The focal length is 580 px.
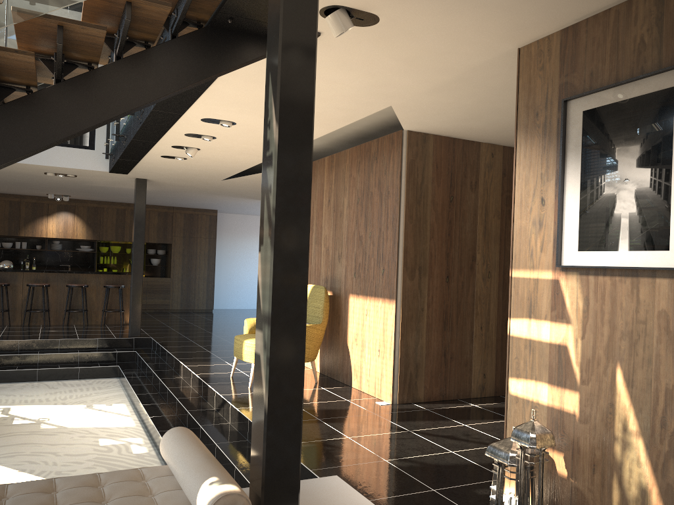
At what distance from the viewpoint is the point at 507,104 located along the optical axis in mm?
4716

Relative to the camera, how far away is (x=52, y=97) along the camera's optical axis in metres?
2.98

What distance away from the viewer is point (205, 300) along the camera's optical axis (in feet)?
50.2

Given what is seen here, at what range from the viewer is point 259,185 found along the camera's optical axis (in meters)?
10.3

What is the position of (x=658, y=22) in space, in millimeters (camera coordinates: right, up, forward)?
(1492, 1108, 2709)

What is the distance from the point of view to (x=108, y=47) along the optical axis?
314 cm

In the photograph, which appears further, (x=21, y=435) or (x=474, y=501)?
(x=21, y=435)

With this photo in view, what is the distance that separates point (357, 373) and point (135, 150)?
12.8 ft

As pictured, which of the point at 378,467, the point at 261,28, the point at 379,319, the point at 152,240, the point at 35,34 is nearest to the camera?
the point at 35,34

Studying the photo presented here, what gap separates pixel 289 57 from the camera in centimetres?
252

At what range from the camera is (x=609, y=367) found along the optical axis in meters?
2.88

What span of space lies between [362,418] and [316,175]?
11.4 ft

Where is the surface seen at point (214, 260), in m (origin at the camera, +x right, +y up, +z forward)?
(-3.24, -0.01, 15.41)

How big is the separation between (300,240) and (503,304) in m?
4.25

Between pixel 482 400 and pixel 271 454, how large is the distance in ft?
13.1

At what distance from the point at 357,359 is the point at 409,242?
1.48 m

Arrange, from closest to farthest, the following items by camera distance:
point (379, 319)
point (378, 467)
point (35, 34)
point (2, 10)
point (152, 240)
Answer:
point (2, 10) → point (35, 34) → point (378, 467) → point (379, 319) → point (152, 240)

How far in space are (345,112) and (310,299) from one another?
246 cm

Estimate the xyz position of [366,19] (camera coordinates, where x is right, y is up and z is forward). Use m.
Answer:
(0.16, 1.32, 3.20)

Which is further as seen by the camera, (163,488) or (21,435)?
(21,435)

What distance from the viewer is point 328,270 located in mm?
7096

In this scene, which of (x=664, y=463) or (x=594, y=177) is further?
(x=594, y=177)

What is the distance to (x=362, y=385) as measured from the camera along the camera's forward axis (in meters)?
6.22
